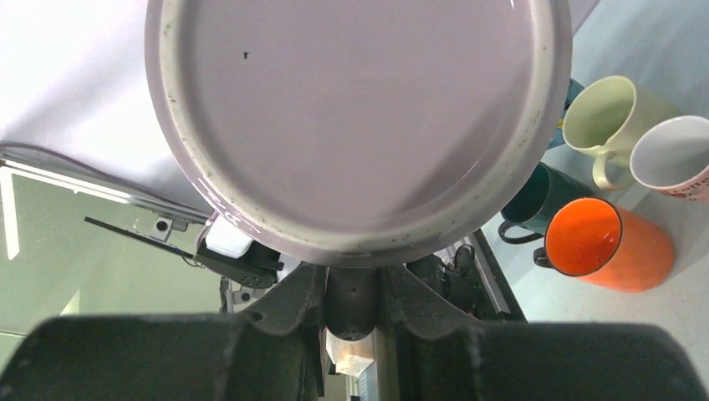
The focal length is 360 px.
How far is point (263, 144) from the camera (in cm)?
8.6
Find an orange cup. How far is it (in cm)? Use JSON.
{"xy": [616, 248], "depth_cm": 33.5}
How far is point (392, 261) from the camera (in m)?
0.092
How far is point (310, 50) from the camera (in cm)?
8.3
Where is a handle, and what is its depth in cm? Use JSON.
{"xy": [506, 225], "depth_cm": 50.3}
